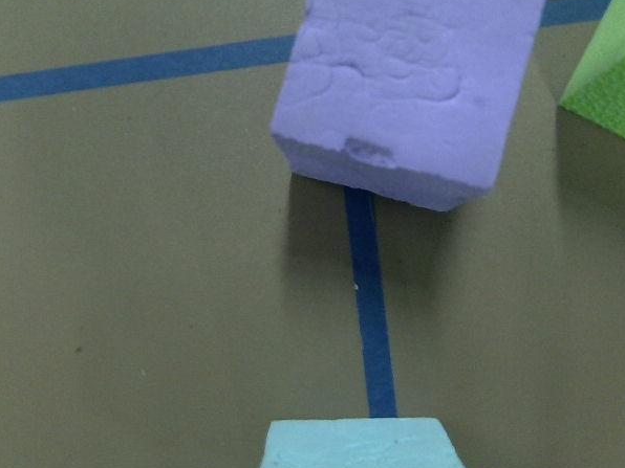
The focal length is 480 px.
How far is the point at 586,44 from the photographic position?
174mm

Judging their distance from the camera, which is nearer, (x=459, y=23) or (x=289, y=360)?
(x=459, y=23)

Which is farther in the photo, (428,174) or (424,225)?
(424,225)

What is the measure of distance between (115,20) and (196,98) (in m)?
0.045

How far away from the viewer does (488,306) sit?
0.171 metres

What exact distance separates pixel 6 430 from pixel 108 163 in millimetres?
106

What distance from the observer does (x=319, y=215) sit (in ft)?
0.579

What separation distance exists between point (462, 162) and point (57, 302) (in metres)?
0.152

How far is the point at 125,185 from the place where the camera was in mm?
182

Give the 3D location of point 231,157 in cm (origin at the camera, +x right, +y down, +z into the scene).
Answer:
(-3.0, -2.8, 18.0)

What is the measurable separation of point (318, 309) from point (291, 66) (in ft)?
0.287

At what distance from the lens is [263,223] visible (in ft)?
0.582

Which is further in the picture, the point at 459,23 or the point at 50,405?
the point at 50,405

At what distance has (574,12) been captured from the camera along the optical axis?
175 mm

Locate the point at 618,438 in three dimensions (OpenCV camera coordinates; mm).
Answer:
(106, 71, 166)

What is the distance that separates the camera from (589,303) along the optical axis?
16.9 cm

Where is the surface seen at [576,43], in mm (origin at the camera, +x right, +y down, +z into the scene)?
(96, -69, 174)

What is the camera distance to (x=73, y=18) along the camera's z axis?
0.615 feet

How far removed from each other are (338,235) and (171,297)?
65mm

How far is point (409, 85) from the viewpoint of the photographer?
4.71 inches

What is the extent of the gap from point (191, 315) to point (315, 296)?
1.80 inches
